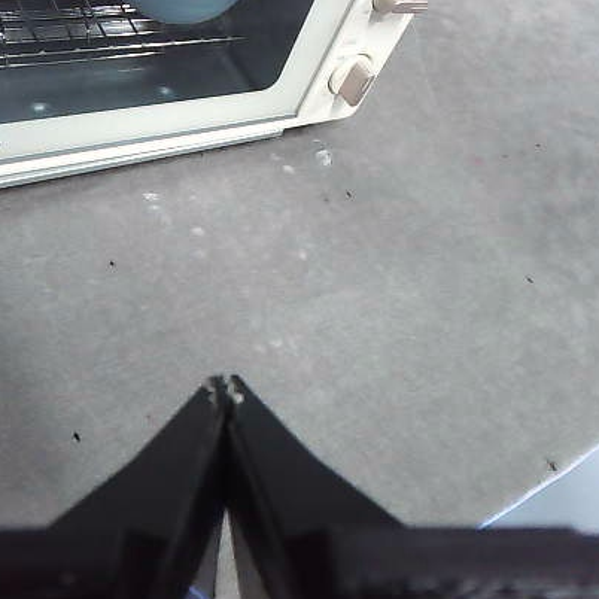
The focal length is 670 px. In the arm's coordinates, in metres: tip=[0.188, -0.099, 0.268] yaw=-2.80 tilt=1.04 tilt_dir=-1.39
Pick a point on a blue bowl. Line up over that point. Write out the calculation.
Blue bowl: at (185, 5)
Spot straight below the gripper: below the image
Gap right in the image ≈ 0.008 m
Gap up in the image ≈ 0.317 m
Image right, in the arm's axes = (cos(yaw), sin(yaw)) = (cos(-2.80), sin(-2.80)) = (-0.942, -0.335)
Image up, in the arm's axes = (-sin(yaw), cos(yaw)) = (0.335, -0.942)
Move = gap right × image right + gap up × image up = 0.008 × (-0.942, -0.335) + 0.317 × (0.335, -0.942) = (0.099, -0.301) m
Target = tip + move = (0.188, -0.099) + (0.099, -0.301) = (0.287, -0.400) m
Distance to move = √(0.099² + (-0.301)²) = 0.317 m
Already lined up (within 0.02 m)? 0.317 ≥ 0.02, so no
